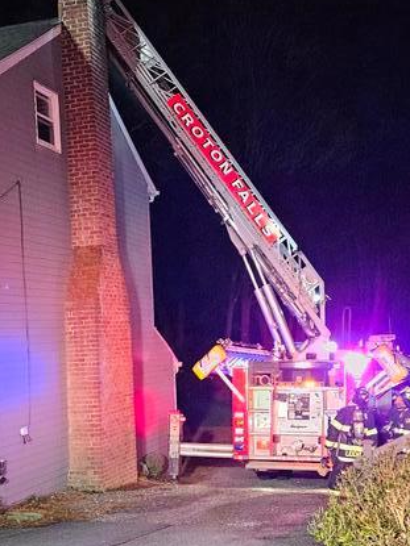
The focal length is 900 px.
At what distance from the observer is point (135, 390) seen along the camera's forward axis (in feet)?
56.7

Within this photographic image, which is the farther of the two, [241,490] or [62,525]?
[241,490]

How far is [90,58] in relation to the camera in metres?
15.4

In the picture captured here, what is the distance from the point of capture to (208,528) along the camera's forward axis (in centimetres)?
1032

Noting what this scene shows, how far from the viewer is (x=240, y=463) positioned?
17574 mm

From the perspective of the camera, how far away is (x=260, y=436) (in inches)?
607

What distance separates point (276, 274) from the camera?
52.4ft

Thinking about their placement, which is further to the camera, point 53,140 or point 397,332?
point 397,332

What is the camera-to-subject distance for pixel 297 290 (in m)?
16.0

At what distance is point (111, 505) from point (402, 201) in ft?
80.9

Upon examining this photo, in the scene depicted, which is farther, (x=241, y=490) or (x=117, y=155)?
(x=117, y=155)

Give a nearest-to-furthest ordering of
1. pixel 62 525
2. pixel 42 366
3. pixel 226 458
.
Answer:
1. pixel 62 525
2. pixel 42 366
3. pixel 226 458

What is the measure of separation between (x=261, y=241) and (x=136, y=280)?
367cm

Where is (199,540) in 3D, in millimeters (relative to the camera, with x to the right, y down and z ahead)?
(-57, 2909, 9540)

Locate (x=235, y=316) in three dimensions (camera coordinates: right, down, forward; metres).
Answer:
(1.10, 1.61, 32.59)

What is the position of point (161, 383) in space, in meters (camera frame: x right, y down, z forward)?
(-0.92, 2.34, 18.71)

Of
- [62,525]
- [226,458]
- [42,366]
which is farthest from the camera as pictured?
[226,458]

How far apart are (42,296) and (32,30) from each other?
452cm

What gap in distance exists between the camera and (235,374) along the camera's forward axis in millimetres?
15547

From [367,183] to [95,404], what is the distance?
22.8m

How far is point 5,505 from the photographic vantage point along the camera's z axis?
1241cm

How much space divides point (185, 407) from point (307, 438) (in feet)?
47.9

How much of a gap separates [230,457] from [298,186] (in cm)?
1947
